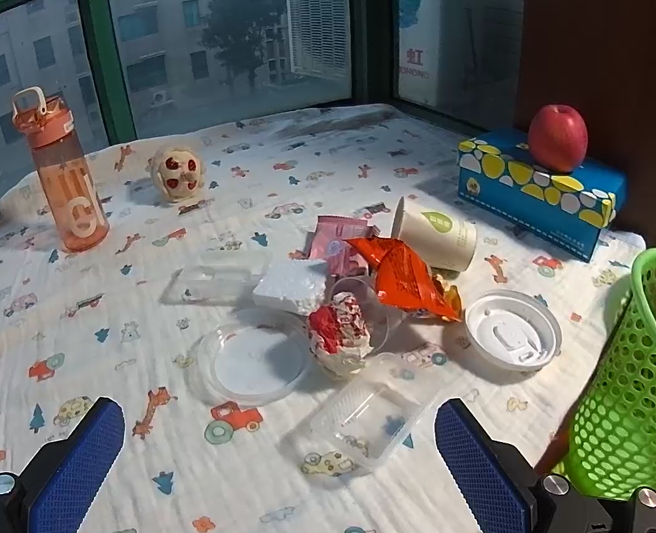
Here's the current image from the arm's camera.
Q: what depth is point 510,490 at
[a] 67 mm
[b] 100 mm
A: [a] 67 mm
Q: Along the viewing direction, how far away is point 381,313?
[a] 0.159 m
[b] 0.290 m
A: [b] 0.290 m
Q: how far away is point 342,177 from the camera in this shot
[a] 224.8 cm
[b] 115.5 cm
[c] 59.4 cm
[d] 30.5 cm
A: [c] 59.4 cm
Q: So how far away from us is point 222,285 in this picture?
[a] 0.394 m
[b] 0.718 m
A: [a] 0.394 m
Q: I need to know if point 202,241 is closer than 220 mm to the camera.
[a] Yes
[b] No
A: [b] No
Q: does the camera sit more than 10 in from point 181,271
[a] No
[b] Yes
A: [b] Yes
